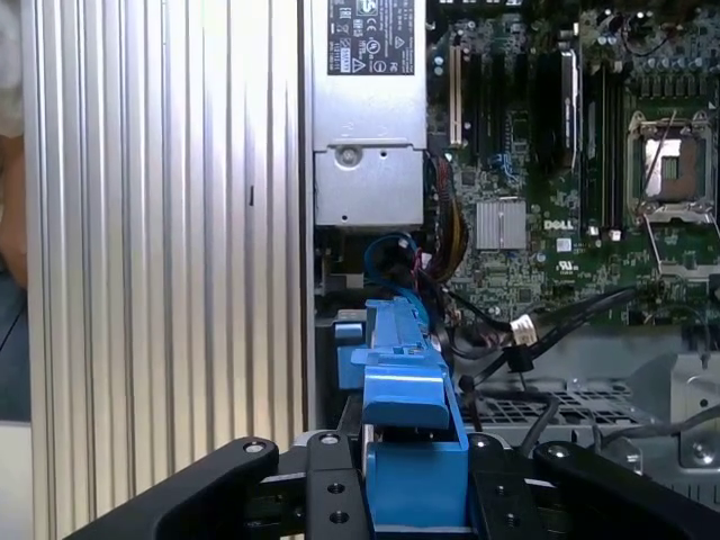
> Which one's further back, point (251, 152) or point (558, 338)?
point (251, 152)
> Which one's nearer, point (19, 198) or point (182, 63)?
point (182, 63)
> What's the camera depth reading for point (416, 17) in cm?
25.2
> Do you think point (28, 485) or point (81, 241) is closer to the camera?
point (81, 241)
